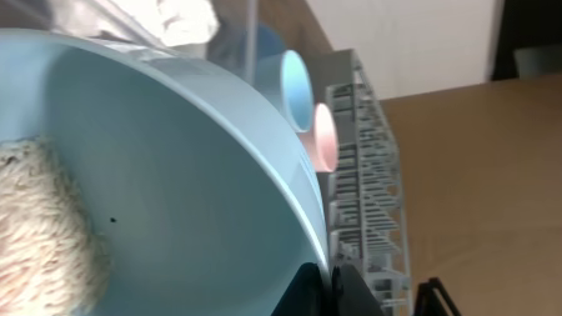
Query: How much depth separates the spot at pixel (23, 264) from the spot at pixel (452, 201)? Use a full sentence.
Result: Subtracting the depth of the spot at pixel (23, 264) from that of the spot at pixel (452, 201) gives 90.0 cm.
Query: When you look at this photo, can you tell me which of the two, the spot at pixel (390, 215) or the spot at pixel (380, 99), is positioned farther away from the camera that took it? Use a full sentence.
Result: As for the spot at pixel (390, 215) and the spot at pixel (380, 99), the farther away is the spot at pixel (380, 99).
Query: Of the spot at pixel (526, 30) and the spot at pixel (498, 155), which one is farther from the camera? Use a full sentence.
Result: Given the spot at pixel (498, 155) and the spot at pixel (526, 30), the farther one from the lens is the spot at pixel (498, 155).
Query: How far away from the viewer does the spot at pixel (337, 247) sit? Use a full sentence.
Result: Along the camera's viewing axis, the spot at pixel (337, 247) is 52.5 cm out.
